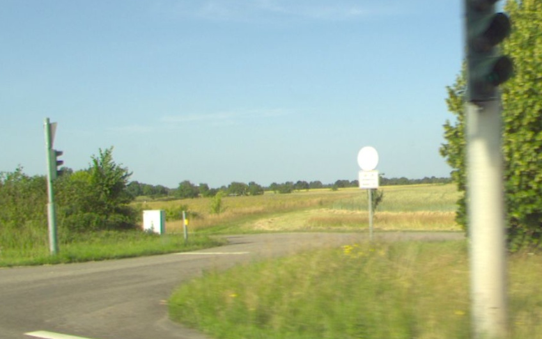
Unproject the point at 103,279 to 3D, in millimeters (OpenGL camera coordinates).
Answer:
(-3476, -2256, -13820)

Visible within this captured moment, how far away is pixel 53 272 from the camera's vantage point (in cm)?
1585

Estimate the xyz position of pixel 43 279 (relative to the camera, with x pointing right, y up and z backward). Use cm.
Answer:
(-487, -231, -1440)

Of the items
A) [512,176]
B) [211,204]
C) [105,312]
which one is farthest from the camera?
[211,204]

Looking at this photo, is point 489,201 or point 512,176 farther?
point 512,176

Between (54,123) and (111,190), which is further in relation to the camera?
(111,190)

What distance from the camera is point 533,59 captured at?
12891mm

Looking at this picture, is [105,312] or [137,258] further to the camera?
[137,258]

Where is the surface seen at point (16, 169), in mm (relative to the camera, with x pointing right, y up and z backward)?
(-10448, -59, -28079)

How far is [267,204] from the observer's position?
3152 inches

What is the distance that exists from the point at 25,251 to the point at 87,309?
11.3m

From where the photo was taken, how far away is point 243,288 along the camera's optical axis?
883cm

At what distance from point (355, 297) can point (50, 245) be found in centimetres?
1441

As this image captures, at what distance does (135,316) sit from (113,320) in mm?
298

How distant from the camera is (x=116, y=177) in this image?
90.2 feet

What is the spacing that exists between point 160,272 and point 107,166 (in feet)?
44.3

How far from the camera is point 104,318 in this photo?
9.10 metres

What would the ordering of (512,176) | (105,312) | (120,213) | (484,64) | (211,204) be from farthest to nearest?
(211,204), (120,213), (512,176), (105,312), (484,64)

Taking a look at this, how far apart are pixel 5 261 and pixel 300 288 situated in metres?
13.2

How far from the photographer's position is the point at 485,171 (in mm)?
5883

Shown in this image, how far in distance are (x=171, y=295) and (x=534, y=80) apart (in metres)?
8.89

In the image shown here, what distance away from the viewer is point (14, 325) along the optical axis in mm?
8815

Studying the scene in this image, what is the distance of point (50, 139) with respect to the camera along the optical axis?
2006 centimetres
